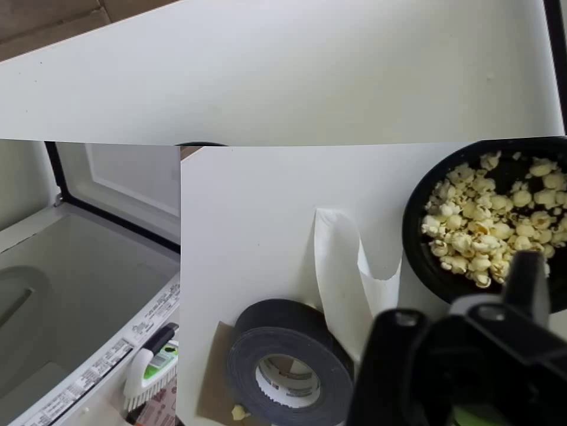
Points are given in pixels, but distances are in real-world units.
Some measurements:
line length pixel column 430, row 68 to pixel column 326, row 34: 6 inches
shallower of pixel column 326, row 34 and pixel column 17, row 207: Pixel column 17, row 207
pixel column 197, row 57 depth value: 17 inches
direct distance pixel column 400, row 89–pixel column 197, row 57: 10 inches
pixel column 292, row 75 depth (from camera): 18 inches
